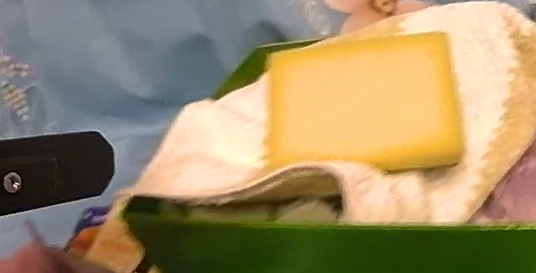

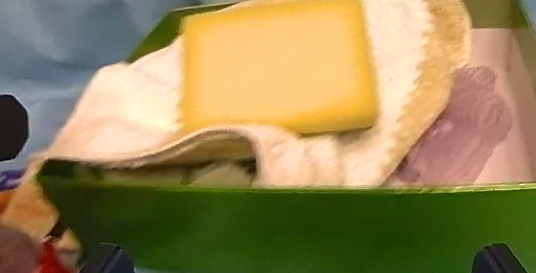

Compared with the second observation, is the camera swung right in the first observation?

No

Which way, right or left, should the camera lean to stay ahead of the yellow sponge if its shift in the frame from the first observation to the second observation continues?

Left

